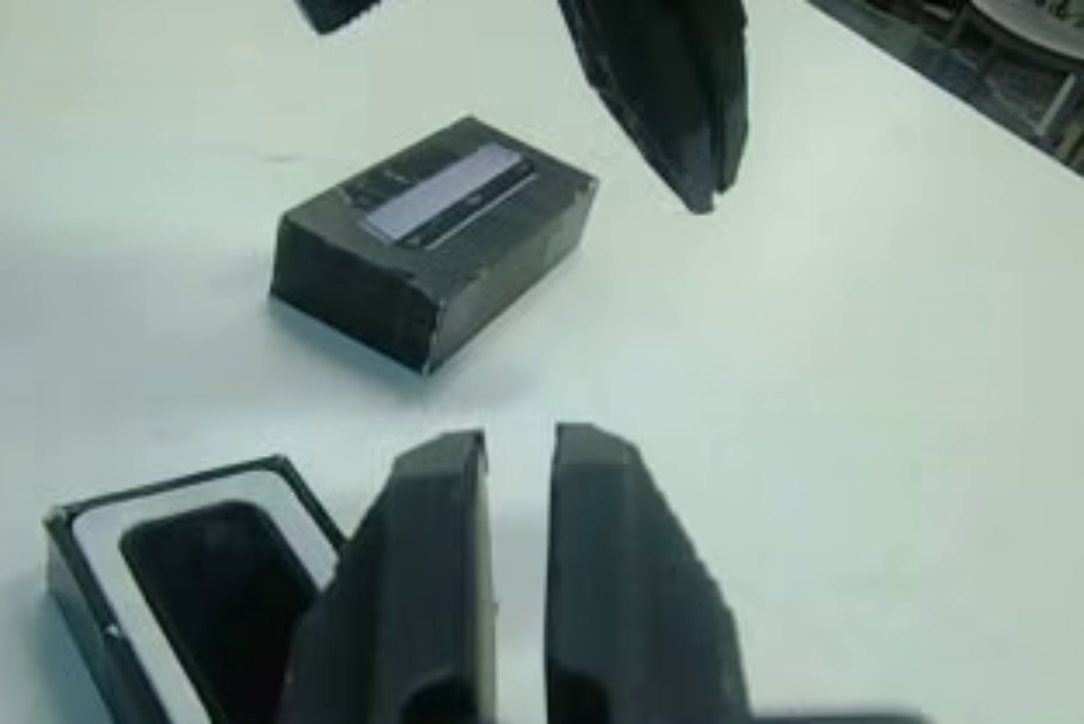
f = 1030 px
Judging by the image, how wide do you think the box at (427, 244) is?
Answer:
5.8 centimetres
